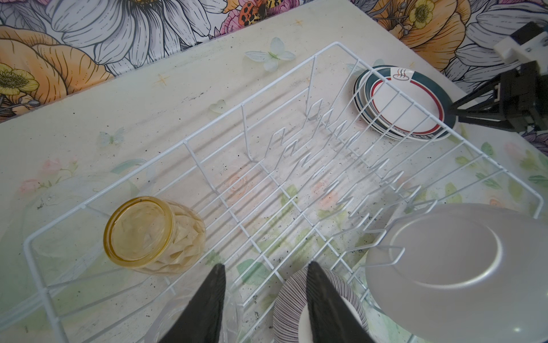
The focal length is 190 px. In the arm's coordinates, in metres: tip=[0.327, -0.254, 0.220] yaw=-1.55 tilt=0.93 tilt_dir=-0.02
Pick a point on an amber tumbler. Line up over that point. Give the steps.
Amber tumbler: at (154, 234)
Spot straight below the gripper: (256, 271)
Offset right in the image ≈ -0.100 m
Offset up in the image ≈ 0.031 m
Image right, in the arm's axes = (cos(yaw), sin(yaw)) = (cos(-1.55), sin(-1.55)) = (0.021, -1.000)
Image up, in the arm's axes = (-sin(yaw), cos(yaw)) = (1.000, 0.021)
Move = offset right * image right + offset up * image up = -0.100 * (0.021, -1.000) + 0.031 * (1.000, 0.021) = (0.029, 0.101) m
Goal = tip + move = (0.327, -0.254) + (0.029, 0.101) = (0.356, -0.153) m
Length of the move = sqrt(0.029^2 + 0.101^2) = 0.105 m
Lined up already (within 0.02 m)? 0.105 >= 0.02, so no
